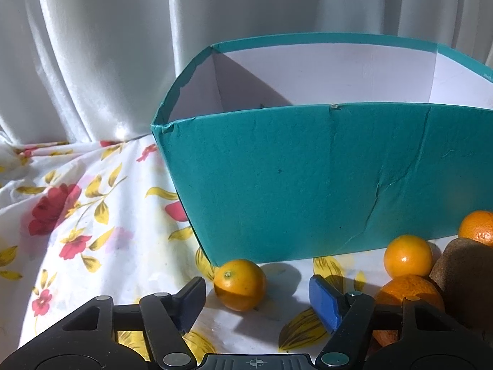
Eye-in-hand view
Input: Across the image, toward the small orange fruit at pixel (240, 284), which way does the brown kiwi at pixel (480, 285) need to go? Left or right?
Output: Left.
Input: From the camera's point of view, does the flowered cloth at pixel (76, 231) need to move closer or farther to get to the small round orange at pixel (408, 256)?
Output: Closer.
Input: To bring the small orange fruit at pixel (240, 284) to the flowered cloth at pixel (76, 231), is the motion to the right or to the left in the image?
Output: Left.
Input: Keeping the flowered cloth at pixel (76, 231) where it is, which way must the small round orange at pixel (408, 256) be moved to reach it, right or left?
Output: Left.
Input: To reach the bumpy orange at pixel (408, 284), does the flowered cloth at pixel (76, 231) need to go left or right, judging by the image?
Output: Right.
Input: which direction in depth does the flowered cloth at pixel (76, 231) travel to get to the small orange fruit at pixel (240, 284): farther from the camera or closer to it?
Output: Closer.
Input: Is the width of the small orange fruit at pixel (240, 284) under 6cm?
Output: Yes.
